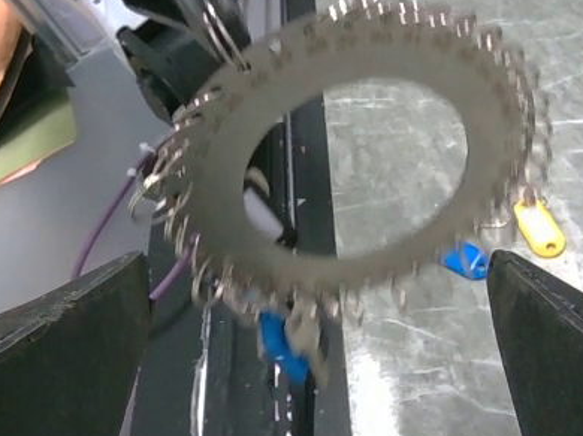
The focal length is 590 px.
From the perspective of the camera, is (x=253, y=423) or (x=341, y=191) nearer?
(x=253, y=423)

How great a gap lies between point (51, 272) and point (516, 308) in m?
0.499

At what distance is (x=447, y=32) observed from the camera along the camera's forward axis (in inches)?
6.49

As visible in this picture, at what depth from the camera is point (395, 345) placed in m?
0.384

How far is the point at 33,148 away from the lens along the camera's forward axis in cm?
67.8

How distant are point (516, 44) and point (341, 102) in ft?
0.546

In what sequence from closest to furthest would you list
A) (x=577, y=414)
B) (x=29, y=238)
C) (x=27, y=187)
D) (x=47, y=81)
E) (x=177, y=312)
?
(x=577, y=414) < (x=177, y=312) < (x=29, y=238) < (x=27, y=187) < (x=47, y=81)

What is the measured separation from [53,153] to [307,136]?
0.989 ft

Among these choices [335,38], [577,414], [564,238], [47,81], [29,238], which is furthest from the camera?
[47,81]

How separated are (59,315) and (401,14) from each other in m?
0.120

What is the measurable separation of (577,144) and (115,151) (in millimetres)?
445

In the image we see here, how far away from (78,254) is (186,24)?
1.308 feet

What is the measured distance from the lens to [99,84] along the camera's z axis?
718 millimetres

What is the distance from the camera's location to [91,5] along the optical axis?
0.464 metres

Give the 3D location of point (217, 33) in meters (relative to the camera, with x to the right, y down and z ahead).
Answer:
(-0.022, -0.054, 0.172)

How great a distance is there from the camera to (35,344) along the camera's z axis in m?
0.098

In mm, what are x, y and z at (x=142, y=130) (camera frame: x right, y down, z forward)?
(-155, -93, 628)

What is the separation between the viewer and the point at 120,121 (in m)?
0.654

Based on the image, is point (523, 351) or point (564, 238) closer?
point (523, 351)

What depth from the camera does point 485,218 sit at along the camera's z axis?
6.90 inches

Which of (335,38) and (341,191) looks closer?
(335,38)

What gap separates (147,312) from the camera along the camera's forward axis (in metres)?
0.151

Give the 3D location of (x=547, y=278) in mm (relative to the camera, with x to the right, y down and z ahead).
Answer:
(53, 12, 118)
